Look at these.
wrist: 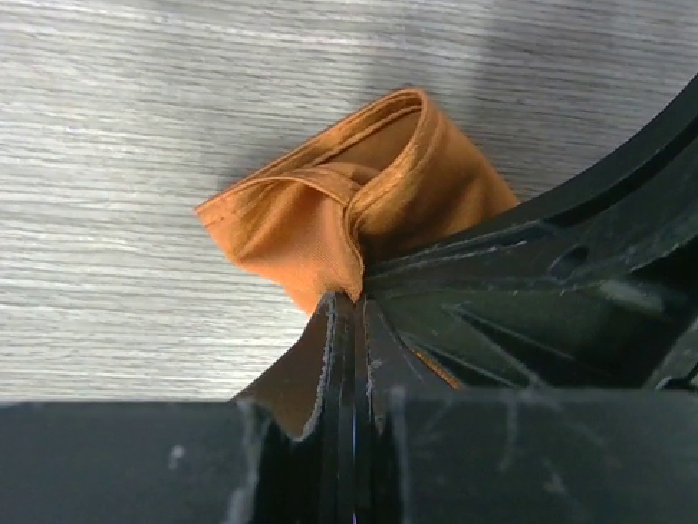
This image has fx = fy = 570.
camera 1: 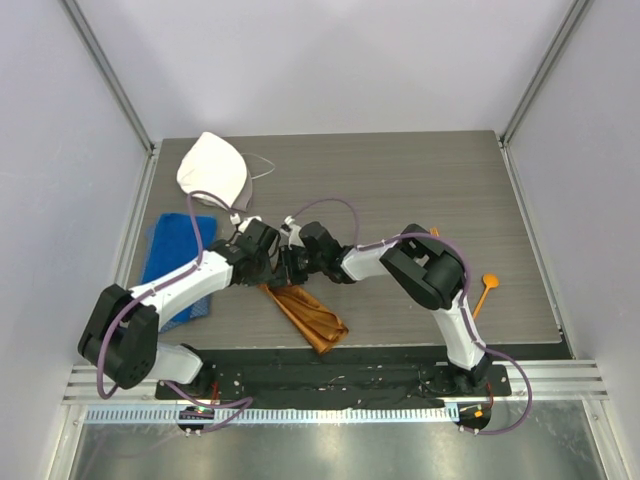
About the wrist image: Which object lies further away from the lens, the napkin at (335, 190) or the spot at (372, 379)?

The napkin at (335, 190) is deeper.

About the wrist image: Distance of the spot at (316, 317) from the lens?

Roughly 0.127 metres from the viewpoint.

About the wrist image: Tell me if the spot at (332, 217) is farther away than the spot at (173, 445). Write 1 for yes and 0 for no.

1

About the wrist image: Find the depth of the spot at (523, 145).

0.173 metres or so.

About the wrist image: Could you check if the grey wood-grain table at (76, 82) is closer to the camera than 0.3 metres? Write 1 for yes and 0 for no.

1

